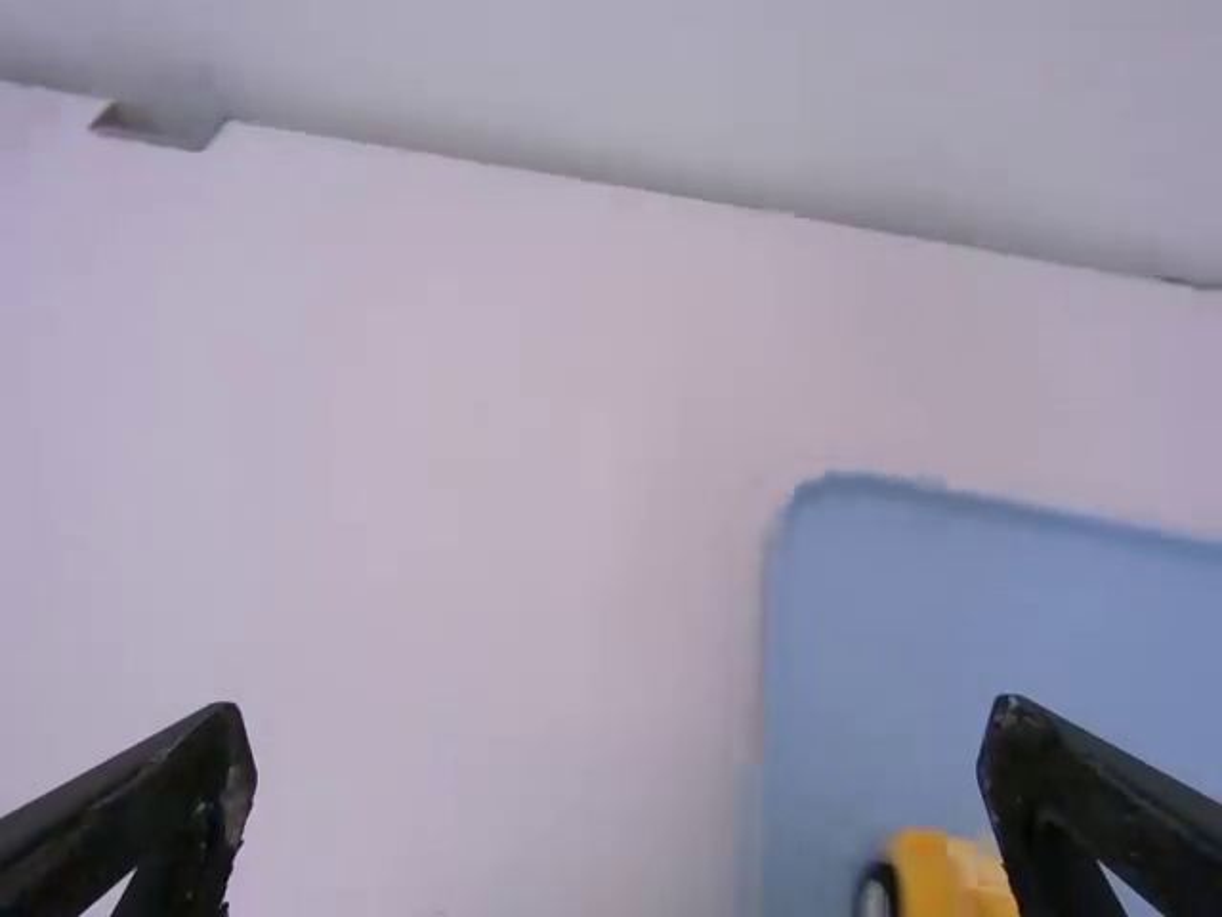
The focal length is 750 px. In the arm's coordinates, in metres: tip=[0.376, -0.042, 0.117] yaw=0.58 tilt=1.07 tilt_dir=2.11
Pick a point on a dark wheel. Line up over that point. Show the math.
Dark wheel: at (871, 889)
Going straight down, the gripper lands at: (582, 884)
Gap right in the image ≈ 0.082 m
Gap up in the image ≈ -0.003 m
Image right, in the arm's axes = (cos(yaw), sin(yaw)) = (cos(0.58), sin(0.58)) = (0.836, 0.548)
Image up, in the arm's axes = (-sin(yaw), cos(yaw)) = (-0.548, 0.836)
Move = gap right × image right + gap up × image up = 0.082 × (0.836, 0.548) + (-0.003) × (-0.548, 0.836) = (0.070, 0.042) m
New position = tip + move = (0.376, -0.042) + (0.070, 0.042) = (0.446, 0.000) m
Length of the move = √(0.070² + 0.042²) = 0.082 m
Lined up before the move (within 0.02 m)? 0.082 ≥ 0.02, so no
